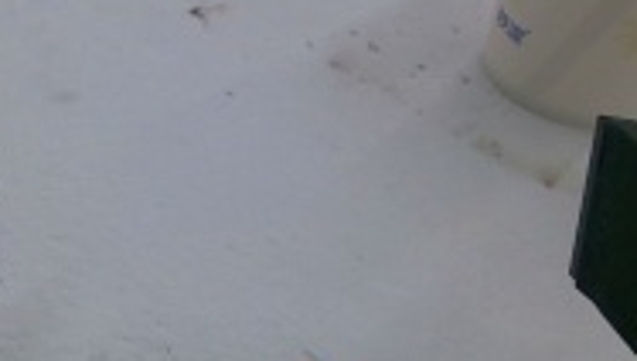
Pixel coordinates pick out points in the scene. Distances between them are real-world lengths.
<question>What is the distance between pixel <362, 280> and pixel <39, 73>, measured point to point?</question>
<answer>11.1 cm</answer>
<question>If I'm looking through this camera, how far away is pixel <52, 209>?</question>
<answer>17.1 cm</answer>
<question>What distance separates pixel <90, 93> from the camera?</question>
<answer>20.3 cm</answer>
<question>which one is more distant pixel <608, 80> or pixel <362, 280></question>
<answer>pixel <608, 80></answer>
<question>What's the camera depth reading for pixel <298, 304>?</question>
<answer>16.5 cm</answer>
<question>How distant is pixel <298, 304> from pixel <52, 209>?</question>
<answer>6.2 cm</answer>
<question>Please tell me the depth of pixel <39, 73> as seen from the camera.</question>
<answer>20.6 cm</answer>
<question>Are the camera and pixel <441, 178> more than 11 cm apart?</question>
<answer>yep</answer>
